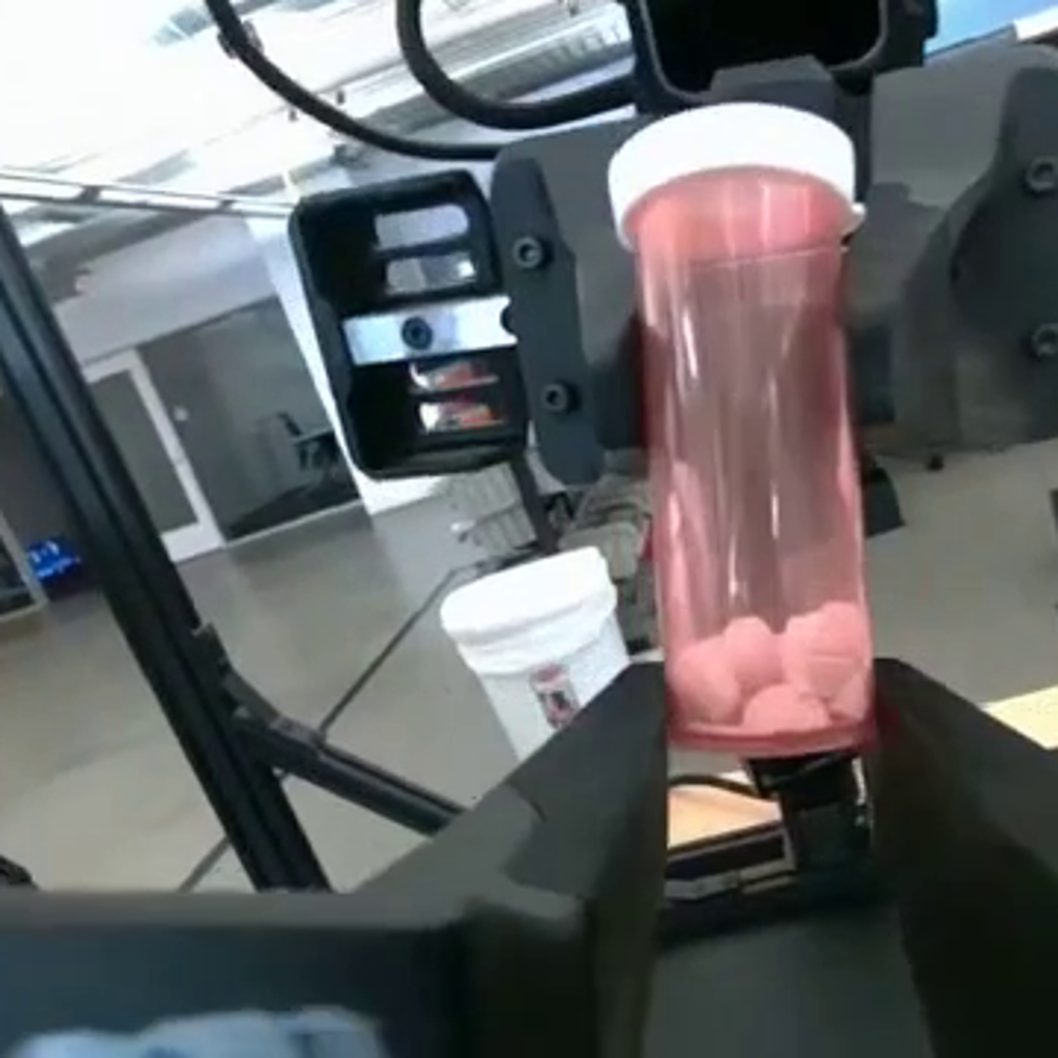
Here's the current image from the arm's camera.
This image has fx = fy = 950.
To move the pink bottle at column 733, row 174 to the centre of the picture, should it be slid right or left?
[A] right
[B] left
B

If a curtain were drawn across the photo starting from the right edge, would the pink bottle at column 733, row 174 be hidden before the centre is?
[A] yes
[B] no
A

